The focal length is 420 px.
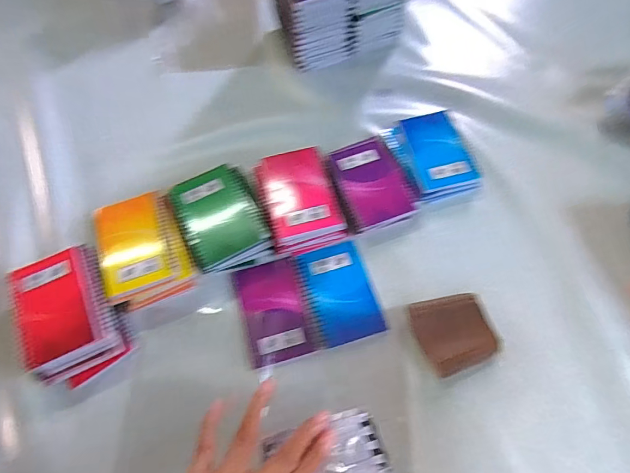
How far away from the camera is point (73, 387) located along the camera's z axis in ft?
1.613

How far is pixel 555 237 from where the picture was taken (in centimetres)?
55.5

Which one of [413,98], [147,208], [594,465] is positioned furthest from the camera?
[413,98]

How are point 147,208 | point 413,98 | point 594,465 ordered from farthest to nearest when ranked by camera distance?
point 413,98 > point 147,208 > point 594,465

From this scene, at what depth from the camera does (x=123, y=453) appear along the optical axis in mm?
461

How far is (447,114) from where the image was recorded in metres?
0.642

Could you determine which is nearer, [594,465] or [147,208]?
[594,465]

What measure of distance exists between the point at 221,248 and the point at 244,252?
0.029 metres

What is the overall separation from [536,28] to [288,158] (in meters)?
0.566

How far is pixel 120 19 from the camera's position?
0.785 m

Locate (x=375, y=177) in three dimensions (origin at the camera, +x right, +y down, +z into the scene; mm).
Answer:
(85, -84, 591)

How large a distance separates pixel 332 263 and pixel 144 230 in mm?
248

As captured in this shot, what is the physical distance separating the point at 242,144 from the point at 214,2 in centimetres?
39.4

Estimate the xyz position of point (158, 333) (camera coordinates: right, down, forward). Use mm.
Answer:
(-193, 120, 515)

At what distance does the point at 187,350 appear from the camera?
1.688 ft

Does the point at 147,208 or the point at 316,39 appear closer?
the point at 147,208

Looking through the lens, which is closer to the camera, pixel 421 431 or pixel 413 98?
pixel 421 431

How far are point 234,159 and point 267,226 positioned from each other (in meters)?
0.158

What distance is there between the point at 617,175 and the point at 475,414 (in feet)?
1.328

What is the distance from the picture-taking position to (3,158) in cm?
67.1

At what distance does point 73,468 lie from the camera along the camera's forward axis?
44.9 cm

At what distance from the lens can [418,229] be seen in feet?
1.912

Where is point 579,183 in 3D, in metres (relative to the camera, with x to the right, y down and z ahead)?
(0.371, -0.074, 0.584)
